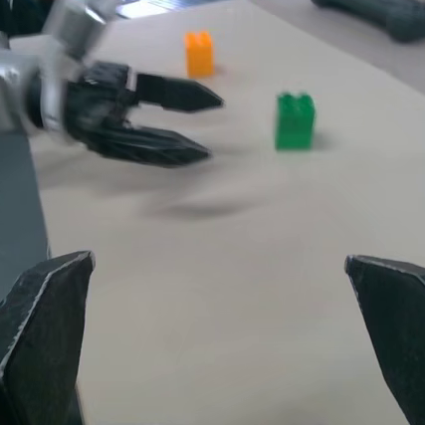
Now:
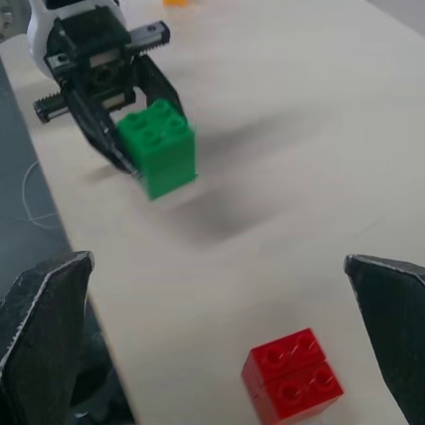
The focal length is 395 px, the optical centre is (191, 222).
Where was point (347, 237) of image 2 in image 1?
hidden
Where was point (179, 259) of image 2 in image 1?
[182, 343]
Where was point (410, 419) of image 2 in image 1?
on the gripper
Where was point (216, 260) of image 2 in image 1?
[224, 346]
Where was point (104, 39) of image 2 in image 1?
moved
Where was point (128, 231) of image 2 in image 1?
[129, 307]
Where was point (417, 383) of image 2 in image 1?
on the gripper
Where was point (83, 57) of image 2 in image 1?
moved
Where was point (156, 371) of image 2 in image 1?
out of view
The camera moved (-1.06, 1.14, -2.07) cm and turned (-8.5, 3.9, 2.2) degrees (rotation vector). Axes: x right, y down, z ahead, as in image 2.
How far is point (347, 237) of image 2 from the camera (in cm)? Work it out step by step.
In image 1: hidden, so can't triangulate
Estimated depth ≈ 25.0 cm
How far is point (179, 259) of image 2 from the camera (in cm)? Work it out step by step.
In image 1: (182, 343)
Lens distortion: small
With the camera's turn undone = (182, 343) rotated by (8.5, -3.9, -2.2) degrees = (159, 282)
Parallax in y = 282 - 259 = 23 px
Pixels from centre = 282 - 222 = 60 px
Depth = (focal length × move down - pixels from centre × move ahead) / parallax = (395 × 1.14 - 60 × (-2.07)) / 23 = (450.3 - (-124.2)) / 23 = 574.5 / 23 = 25.0 cm
